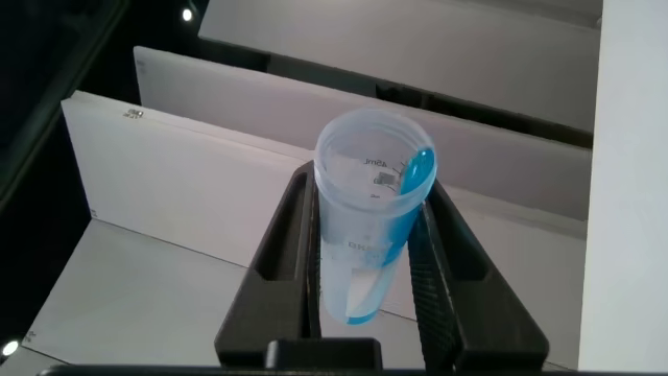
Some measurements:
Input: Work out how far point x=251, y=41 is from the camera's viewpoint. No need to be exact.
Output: 145 cm
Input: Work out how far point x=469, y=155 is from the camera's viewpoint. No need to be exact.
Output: 97 cm
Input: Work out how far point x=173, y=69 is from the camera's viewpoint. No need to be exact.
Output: 107 cm
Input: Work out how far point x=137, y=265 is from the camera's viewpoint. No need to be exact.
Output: 109 cm
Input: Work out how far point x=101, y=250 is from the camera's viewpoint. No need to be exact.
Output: 112 cm
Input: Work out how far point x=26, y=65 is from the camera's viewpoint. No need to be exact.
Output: 196 cm
